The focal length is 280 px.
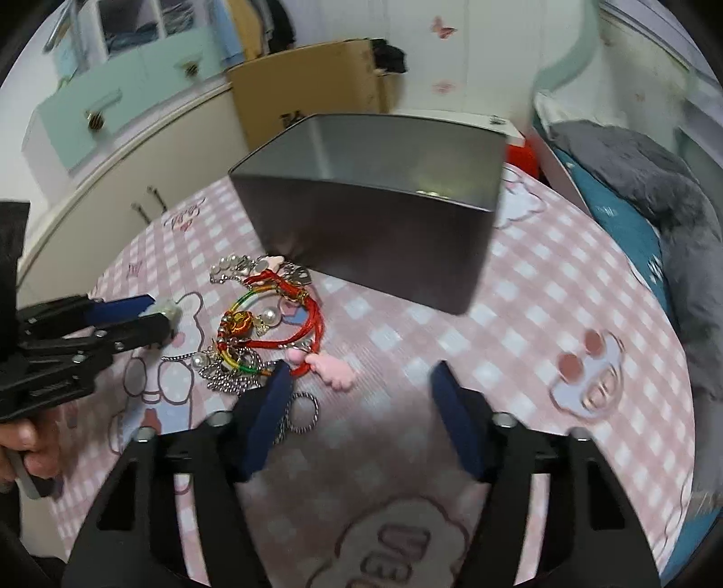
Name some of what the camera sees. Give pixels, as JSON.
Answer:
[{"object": "grey duvet", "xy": [642, 181]}]

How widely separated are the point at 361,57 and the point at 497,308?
951 mm

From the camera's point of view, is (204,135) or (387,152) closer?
(387,152)

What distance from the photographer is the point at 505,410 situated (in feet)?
0.35

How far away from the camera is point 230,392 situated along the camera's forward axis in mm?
129

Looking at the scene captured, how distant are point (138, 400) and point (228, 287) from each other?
102 mm

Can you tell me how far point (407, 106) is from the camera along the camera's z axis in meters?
1.25

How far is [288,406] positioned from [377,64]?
128.7 cm

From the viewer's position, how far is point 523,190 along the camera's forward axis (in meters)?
0.19

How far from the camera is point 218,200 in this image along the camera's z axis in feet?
0.81

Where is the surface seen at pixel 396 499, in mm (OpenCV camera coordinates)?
(15, 84, 92)

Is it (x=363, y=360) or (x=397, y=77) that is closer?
(x=363, y=360)

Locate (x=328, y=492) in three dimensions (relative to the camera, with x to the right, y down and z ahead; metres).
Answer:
(-0.014, 0.084, 0.097)

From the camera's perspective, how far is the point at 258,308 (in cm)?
16.0

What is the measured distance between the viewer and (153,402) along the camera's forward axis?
0.13 meters

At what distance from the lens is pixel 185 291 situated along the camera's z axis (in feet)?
0.58

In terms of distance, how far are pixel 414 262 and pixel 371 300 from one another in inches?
1.52

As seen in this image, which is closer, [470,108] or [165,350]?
[165,350]
